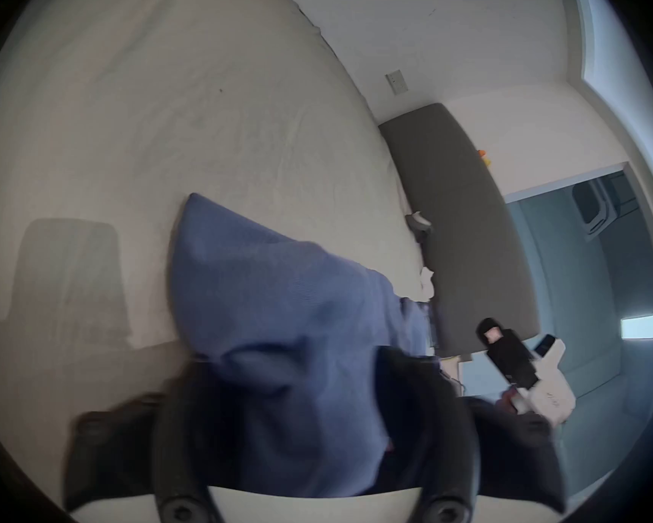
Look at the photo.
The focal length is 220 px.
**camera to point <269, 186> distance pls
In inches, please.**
5.5 inches

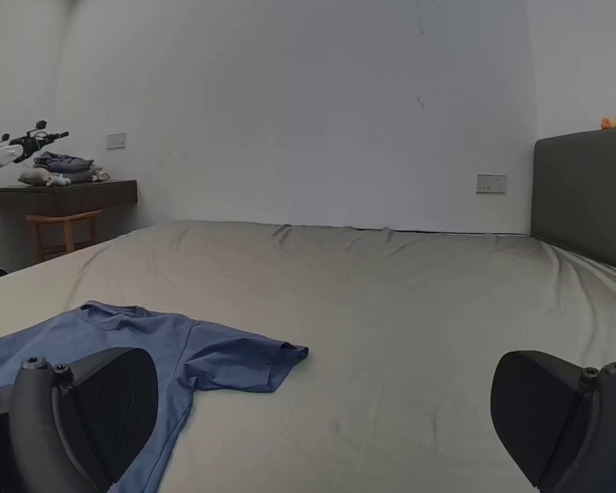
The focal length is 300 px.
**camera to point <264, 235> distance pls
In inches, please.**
51.4 inches

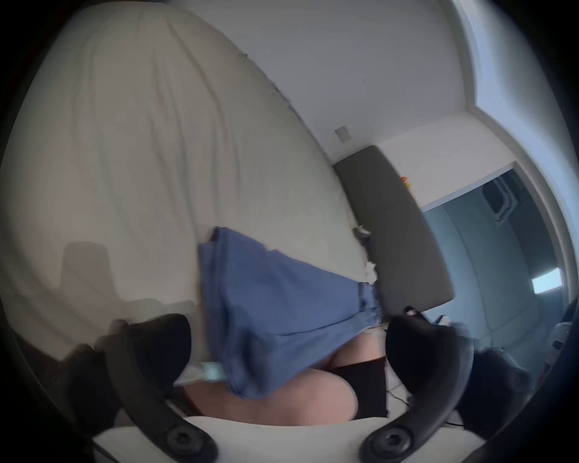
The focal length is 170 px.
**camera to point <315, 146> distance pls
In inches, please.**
42.4 inches

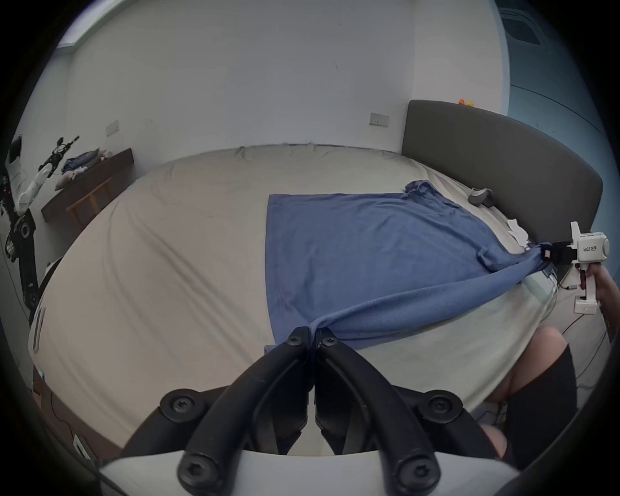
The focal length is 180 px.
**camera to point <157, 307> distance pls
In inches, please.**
8.7 inches

